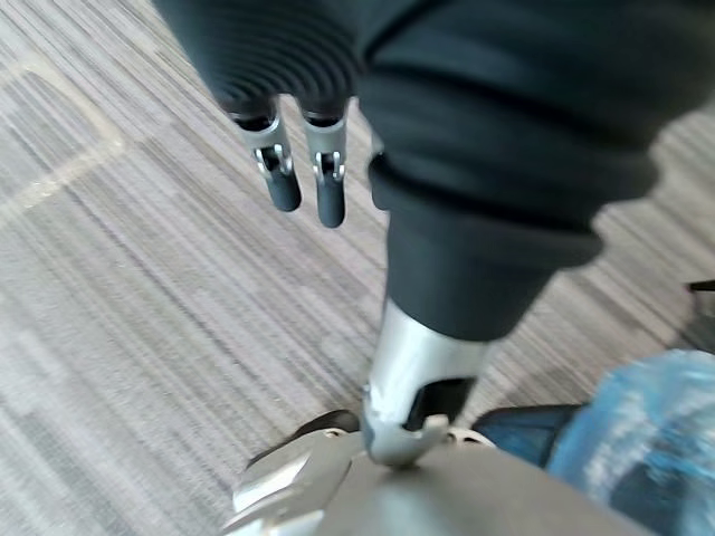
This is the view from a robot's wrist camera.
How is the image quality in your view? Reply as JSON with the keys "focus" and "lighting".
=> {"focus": "blurry in places", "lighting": "bright"}
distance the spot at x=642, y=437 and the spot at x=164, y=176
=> Close to 80.4 cm.
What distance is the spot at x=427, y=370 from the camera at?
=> 6.9 cm, roughly.
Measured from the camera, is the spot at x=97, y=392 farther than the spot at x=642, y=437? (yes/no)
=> Yes.
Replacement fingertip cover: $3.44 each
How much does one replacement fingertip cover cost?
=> $3.44
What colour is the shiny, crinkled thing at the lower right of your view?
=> Light blue
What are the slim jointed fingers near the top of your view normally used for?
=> They are normally used for gripping and handling objects.
